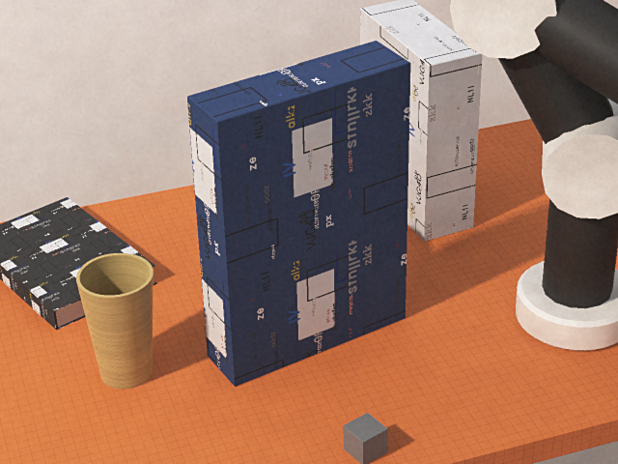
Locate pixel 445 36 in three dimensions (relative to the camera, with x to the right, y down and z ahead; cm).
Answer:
(13.9, -19.9, 140.9)

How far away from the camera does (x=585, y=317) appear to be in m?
1.297

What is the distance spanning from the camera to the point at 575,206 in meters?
1.232

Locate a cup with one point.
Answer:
[119, 316]

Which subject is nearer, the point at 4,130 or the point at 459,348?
the point at 459,348

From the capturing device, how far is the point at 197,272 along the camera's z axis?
1.433m

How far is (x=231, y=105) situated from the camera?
3.758 ft

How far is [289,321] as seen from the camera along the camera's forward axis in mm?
1275

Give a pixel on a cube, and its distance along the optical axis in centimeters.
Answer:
(365,439), 117.5 centimeters

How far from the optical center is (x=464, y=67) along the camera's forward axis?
1375mm

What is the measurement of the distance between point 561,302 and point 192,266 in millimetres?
384

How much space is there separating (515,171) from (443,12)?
26.8 cm

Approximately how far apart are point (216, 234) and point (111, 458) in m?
0.214

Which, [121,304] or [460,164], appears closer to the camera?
[121,304]

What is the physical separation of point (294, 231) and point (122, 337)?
0.596 feet

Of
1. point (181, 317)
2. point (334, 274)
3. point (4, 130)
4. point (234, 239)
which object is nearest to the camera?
point (234, 239)

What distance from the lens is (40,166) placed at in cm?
166.9

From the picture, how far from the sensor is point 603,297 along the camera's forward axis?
131.0 cm

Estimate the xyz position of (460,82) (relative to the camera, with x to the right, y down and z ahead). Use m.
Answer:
(0.151, -0.149, 1.383)
